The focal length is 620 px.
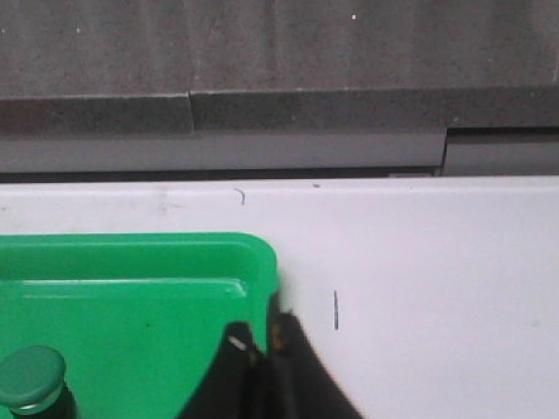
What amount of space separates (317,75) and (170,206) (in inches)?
6.88

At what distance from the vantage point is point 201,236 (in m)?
0.473

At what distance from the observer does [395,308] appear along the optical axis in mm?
449

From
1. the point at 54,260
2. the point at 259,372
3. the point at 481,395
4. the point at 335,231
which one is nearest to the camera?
the point at 259,372

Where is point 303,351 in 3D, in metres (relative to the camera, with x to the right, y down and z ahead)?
(0.004, 0.022, 0.099)

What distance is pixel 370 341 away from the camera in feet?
1.399

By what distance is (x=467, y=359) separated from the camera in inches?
16.20

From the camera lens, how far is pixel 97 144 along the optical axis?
1.891 ft

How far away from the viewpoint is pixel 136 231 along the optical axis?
531 millimetres

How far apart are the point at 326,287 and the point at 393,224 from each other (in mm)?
94

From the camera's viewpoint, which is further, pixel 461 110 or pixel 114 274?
pixel 461 110

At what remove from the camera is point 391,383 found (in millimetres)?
399

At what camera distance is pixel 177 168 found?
59.2 centimetres

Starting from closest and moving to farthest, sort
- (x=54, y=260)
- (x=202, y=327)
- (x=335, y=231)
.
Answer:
1. (x=202, y=327)
2. (x=54, y=260)
3. (x=335, y=231)

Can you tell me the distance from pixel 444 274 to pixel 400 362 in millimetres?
93

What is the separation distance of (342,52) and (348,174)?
0.375 ft

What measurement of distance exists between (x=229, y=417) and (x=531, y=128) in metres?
0.530

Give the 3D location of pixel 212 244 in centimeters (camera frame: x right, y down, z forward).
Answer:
(-5.0, 2.6, 46.6)

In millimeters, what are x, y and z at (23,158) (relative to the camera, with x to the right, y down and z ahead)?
(-247, -49, 591)

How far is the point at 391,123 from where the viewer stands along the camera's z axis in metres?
0.537

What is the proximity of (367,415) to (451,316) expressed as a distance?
103 millimetres

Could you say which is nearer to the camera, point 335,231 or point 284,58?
point 335,231

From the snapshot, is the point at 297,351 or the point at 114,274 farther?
the point at 114,274
